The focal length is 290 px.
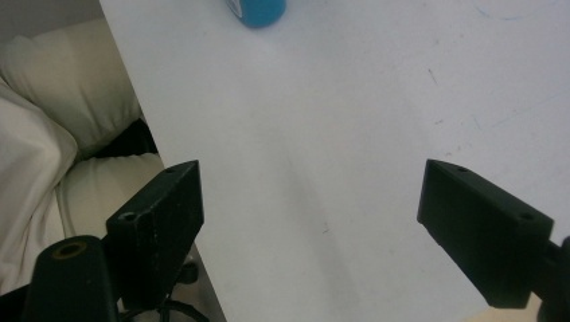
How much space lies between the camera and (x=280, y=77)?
252 millimetres

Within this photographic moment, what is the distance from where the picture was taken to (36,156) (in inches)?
13.53

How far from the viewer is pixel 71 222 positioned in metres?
0.350

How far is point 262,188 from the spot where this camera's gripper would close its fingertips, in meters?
0.132

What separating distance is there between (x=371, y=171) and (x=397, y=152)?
2.7 cm

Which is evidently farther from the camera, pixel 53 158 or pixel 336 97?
pixel 53 158

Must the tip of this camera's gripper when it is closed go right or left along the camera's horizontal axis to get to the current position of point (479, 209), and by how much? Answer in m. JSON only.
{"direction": "right", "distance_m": 0.041}

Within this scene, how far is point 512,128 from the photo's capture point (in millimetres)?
240

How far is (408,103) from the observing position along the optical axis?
0.805ft

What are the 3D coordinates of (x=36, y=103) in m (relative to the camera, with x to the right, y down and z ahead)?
(-0.328, -0.075, 0.384)

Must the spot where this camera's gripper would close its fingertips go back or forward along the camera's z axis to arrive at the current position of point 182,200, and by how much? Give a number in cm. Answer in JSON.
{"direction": "back", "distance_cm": 2.8}

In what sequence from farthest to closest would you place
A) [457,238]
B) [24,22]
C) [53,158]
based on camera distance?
[24,22]
[53,158]
[457,238]

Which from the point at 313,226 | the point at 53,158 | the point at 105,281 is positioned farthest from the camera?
the point at 53,158

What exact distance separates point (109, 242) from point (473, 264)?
91mm

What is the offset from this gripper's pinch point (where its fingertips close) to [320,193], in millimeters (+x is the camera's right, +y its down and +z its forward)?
(21, 20, 126)

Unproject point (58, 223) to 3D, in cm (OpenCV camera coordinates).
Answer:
(-26.8, 7.4, 34.3)

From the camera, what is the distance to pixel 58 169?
1.165 ft

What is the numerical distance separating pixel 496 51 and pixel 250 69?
8.34 inches

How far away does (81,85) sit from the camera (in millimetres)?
402

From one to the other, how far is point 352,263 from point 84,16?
1.153 metres

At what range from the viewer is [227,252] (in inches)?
9.26

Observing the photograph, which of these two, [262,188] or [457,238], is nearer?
[457,238]

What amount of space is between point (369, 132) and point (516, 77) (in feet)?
0.442

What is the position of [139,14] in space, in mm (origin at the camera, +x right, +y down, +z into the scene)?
(-133, -134, 265)

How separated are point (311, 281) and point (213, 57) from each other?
206mm

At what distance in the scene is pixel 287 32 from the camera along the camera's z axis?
257mm
